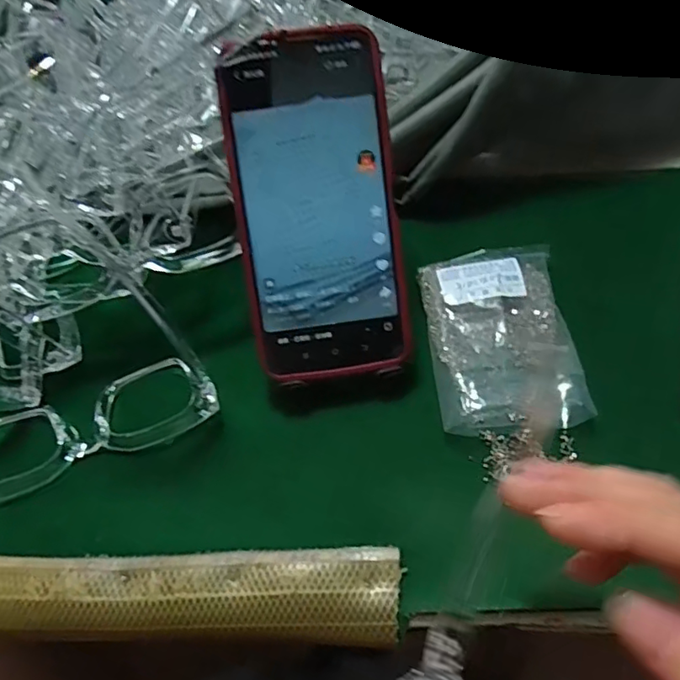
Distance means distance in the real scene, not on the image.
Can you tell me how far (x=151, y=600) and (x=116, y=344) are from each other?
15.2cm

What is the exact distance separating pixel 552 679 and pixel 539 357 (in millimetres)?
312

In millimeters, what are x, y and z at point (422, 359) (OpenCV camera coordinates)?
(45, 11, 314)

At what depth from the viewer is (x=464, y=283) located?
1.076 feet

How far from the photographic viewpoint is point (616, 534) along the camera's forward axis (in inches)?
6.32

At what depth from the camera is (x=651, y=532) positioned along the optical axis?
0.159 metres

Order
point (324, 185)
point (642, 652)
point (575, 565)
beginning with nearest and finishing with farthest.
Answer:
1. point (642, 652)
2. point (575, 565)
3. point (324, 185)

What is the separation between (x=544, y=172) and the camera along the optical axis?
394 mm

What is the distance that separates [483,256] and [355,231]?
95 mm

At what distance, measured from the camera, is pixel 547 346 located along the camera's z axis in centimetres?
31.7

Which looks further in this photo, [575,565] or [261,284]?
[261,284]

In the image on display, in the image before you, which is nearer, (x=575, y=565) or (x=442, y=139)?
(x=575, y=565)

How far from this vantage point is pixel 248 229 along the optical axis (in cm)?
28.8

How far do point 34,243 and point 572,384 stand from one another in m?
0.294

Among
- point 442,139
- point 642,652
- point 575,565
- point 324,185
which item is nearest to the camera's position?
point 642,652

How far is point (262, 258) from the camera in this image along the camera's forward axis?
29.0 centimetres

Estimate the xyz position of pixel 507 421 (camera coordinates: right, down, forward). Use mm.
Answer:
(88, 43, 299)

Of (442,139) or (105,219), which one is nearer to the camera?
(105,219)

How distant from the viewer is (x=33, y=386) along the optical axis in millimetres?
316

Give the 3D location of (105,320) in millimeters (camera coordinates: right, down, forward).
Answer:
(-144, -12, 350)

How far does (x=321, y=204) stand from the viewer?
0.290m

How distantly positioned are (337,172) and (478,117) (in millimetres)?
112

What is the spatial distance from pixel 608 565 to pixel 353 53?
0.823ft
